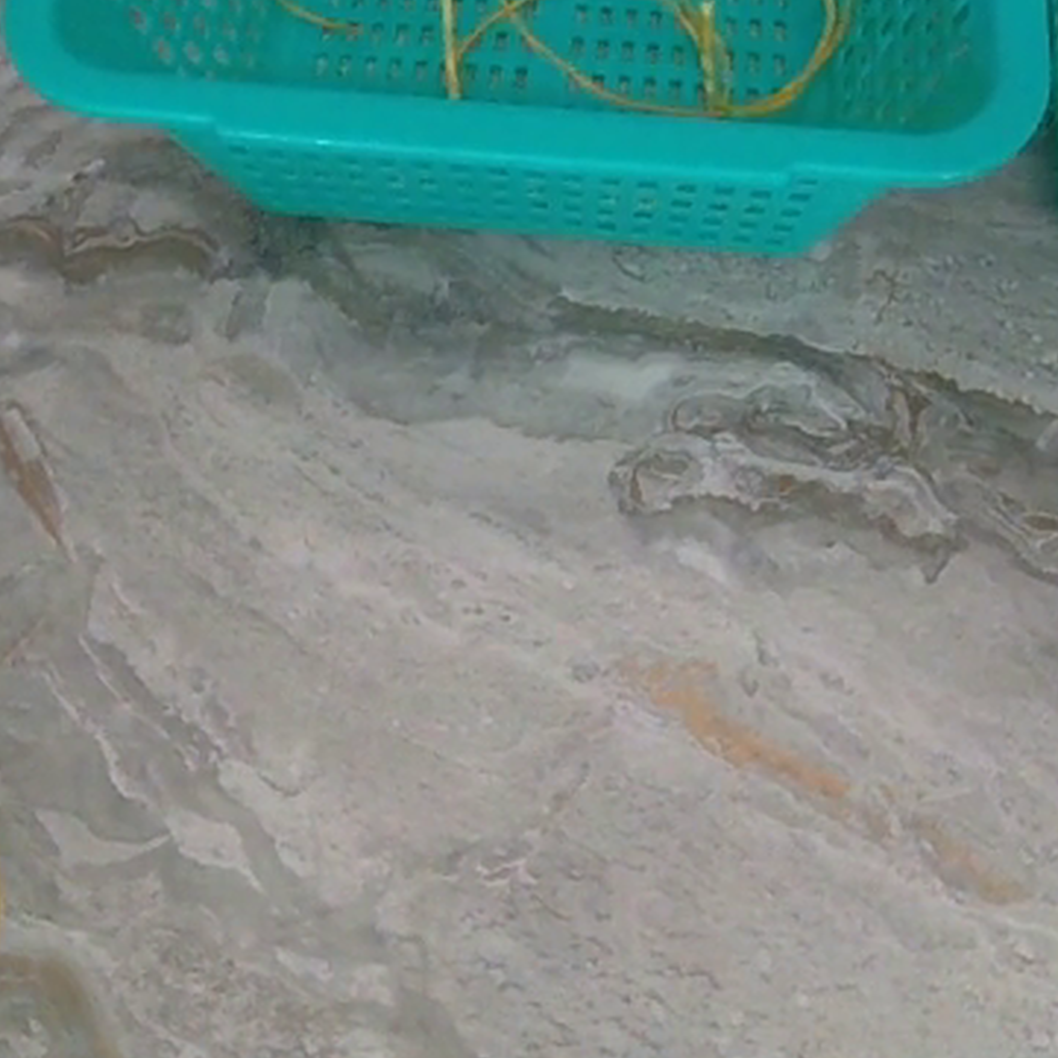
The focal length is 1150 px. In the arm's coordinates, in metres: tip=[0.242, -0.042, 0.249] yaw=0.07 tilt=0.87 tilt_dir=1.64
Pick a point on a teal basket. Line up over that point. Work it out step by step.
Teal basket: at (145, 21)
Where the gripper would land: (559, 923)
Offset right in the image ≈ -0.120 m
Offset up in the image ≈ 0.238 m
Image right, in the arm's axes = (cos(yaw), sin(yaw)) = (cos(0.07), sin(0.07)) = (0.998, 0.070)
Image up, in the arm's axes = (-sin(yaw), cos(yaw)) = (-0.070, 0.998)
Move = offset right × image right + offset up × image up = -0.120 × (0.998, 0.070) + 0.238 × (-0.070, 0.998) = (-0.136, 0.229) m
Target = tip + move = (0.242, -0.042) + (-0.136, 0.229) = (0.106, 0.187) m
Distance to move = √((-0.136)² + 0.229²) = 0.266 m
Lined up before the move (within 0.02 m)? 0.266 ≥ 0.02, so no
